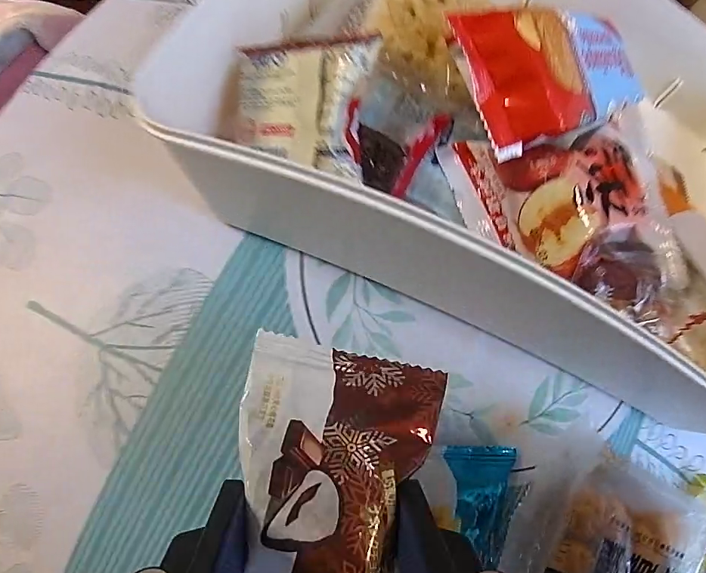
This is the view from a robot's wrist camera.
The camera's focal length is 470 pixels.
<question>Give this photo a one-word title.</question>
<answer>Snacks</answer>
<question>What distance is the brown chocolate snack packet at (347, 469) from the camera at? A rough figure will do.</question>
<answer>0.10 m.</answer>
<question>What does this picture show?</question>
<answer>A gripper is at a brown and white snack packet on a patterned tablecloth, next to a white container of other wrapped snacks.</answer>
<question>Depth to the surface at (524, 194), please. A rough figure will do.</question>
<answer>0.18 m.</answer>
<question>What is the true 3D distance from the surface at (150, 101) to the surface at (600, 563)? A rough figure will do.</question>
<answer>0.25 m.</answer>
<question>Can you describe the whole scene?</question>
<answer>A white container filled with wrapped snacks sits on a white cloth with leaf patterns and teal stripes. In front of it, two dark gripper fingers are on either side of a brown and white packet decorated with snowflakes. A teal packet and a clear packet lie nearby on the right.</answer>
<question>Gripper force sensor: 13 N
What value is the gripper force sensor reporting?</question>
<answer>The gripper force sensor reads 13 N.</answer>
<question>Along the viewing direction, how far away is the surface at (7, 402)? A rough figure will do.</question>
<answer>0.18 m.</answer>
